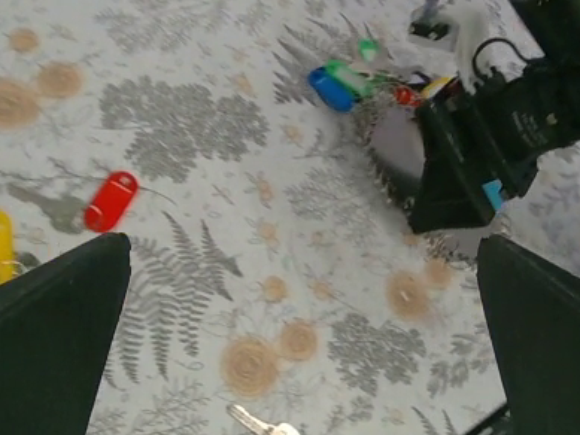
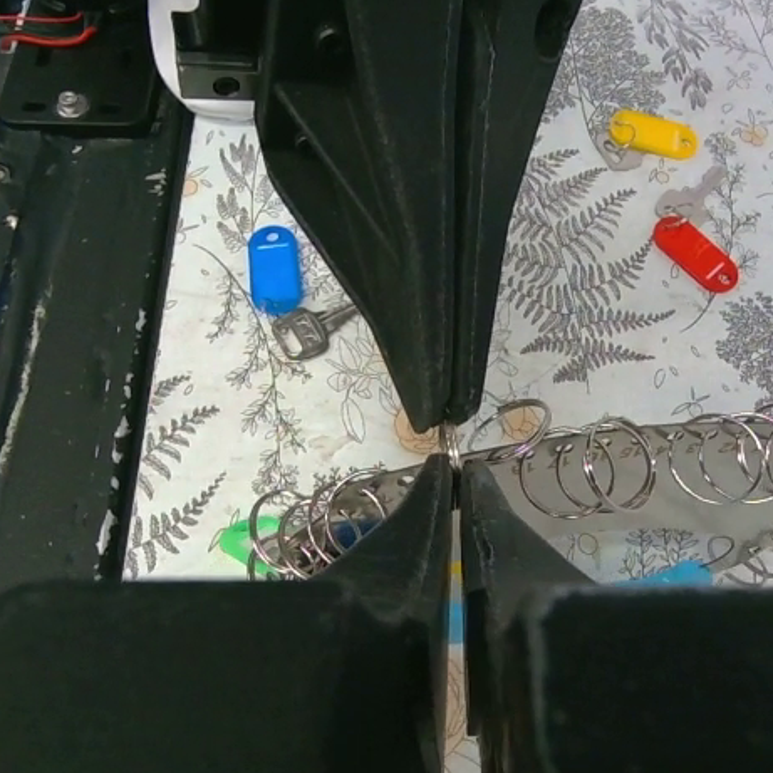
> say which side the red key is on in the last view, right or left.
right
